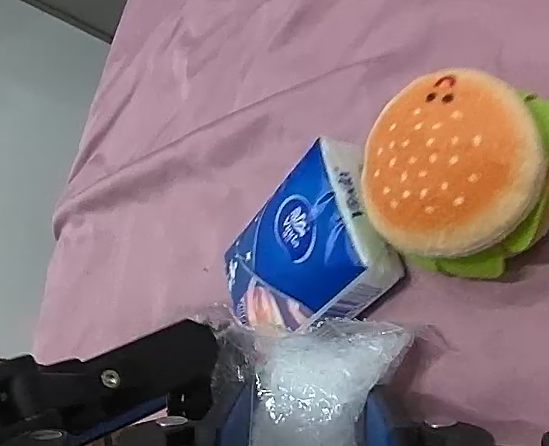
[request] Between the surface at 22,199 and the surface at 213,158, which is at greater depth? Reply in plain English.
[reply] The surface at 22,199 is farther.
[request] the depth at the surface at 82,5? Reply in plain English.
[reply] Estimated at 1.525 m.
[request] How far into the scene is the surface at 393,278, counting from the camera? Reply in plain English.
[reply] The surface at 393,278 sits about 0.170 m away.
